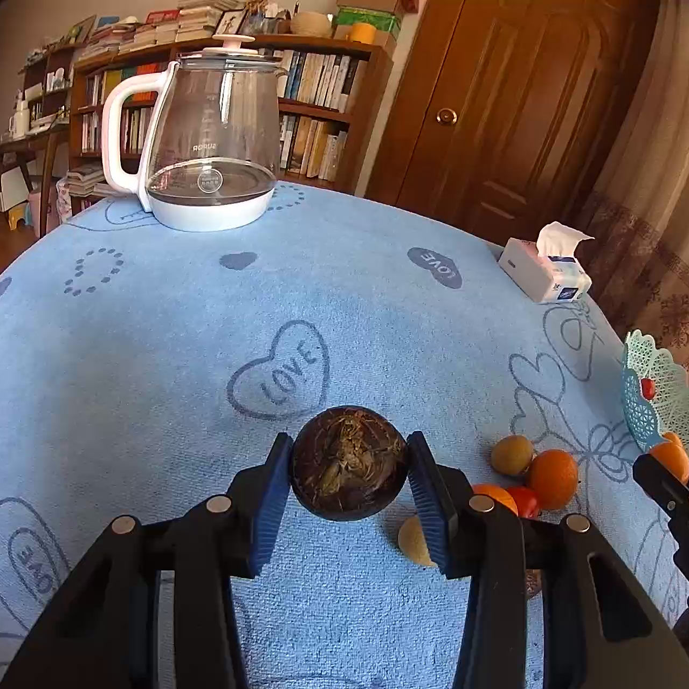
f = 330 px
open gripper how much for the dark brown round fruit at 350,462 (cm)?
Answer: 3.9 cm
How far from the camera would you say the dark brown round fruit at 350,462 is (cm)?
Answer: 10.0 cm
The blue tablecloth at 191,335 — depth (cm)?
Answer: 19.8 cm
